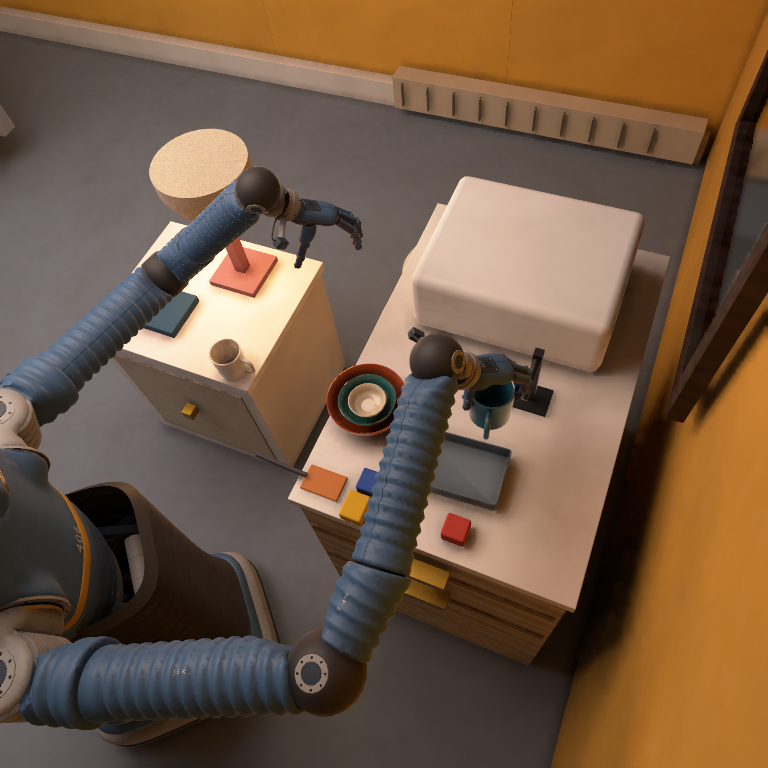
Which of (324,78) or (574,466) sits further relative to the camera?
(324,78)

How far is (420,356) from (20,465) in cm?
78.2

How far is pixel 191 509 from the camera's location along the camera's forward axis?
233.6 cm

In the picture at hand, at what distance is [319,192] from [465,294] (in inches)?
73.59

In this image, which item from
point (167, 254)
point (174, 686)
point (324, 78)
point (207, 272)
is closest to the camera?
point (174, 686)

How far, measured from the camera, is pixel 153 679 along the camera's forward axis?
0.94 metres

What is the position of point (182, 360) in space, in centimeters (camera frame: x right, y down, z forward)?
(-59.1, -6.9, 193.1)

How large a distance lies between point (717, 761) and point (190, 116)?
3604 millimetres

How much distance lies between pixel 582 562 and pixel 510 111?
2384 mm

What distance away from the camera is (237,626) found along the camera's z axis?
1.81m

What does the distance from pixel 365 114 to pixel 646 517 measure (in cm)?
256.8

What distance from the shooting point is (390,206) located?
3006 mm

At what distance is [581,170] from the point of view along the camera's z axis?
3010 millimetres

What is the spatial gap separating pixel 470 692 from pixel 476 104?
8.193ft

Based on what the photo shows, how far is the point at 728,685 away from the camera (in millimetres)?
698

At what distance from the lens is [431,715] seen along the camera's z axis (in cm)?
193.4

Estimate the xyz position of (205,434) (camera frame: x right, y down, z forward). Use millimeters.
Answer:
(-652, 184, 2403)

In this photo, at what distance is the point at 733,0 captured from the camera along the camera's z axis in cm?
242.6

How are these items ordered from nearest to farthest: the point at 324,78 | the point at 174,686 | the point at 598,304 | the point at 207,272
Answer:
the point at 174,686 → the point at 598,304 → the point at 207,272 → the point at 324,78

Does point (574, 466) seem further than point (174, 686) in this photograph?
Yes

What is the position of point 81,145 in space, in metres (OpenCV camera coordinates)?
(-1.580, -1.246, 3.438)

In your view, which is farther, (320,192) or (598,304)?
(320,192)

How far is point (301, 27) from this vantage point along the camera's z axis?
3264 mm
